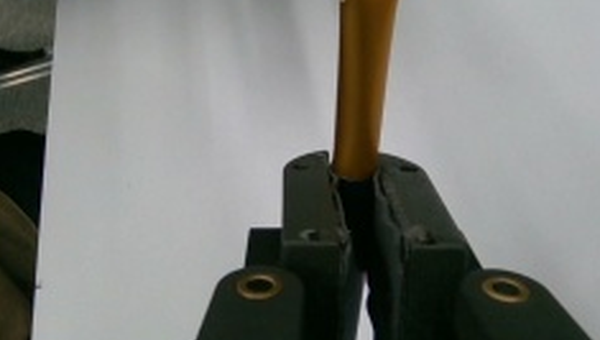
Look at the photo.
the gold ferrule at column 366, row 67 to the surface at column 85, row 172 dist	219 millimetres.
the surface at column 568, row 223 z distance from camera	208 millimetres.
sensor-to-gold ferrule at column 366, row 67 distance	85 millimetres.
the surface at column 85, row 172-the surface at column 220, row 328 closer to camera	The surface at column 220, row 328.
